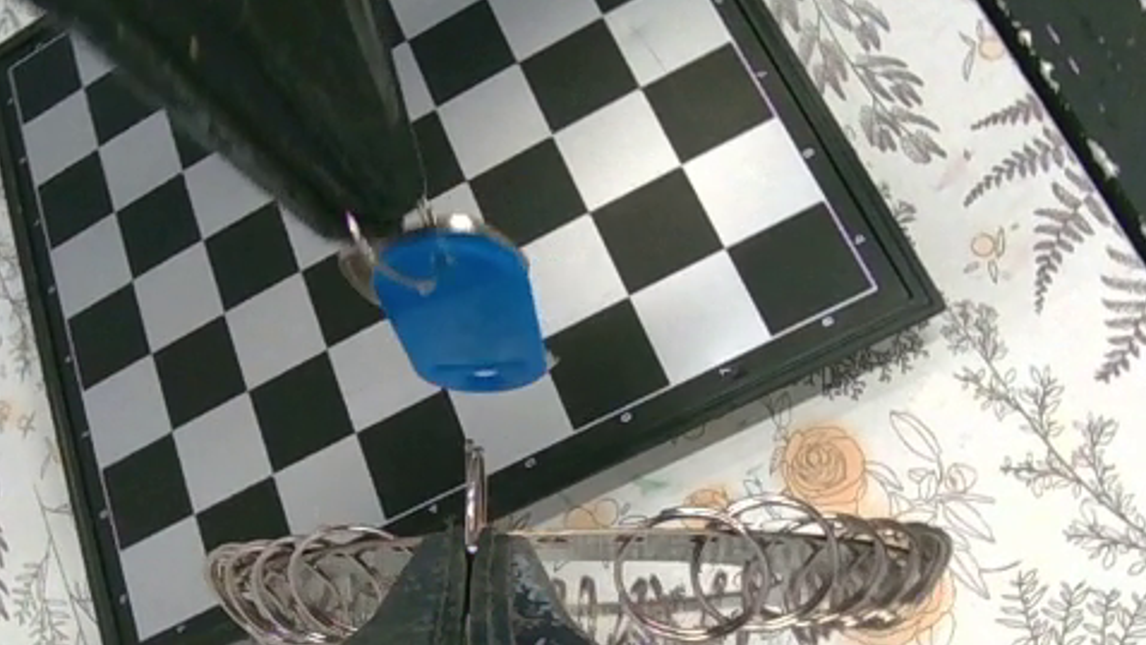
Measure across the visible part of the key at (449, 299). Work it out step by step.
Real size ≈ 2.1 cm
Edges: (384, 316), (530, 279)
Size in pixels = √((530 - 384)² + (316 - 279)²) = 151 px
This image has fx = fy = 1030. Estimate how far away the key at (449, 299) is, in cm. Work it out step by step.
Depth = focal length × real size / size in pixels = 1030 × 2.1 / 151 = 14.3 cm
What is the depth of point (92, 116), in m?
0.454
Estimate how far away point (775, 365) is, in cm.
32.9
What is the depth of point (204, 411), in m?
0.395
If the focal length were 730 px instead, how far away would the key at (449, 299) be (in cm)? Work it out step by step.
Depth = focal length × real size / size in pixels = 730 × 2.1 / 151 = 10.2 cm
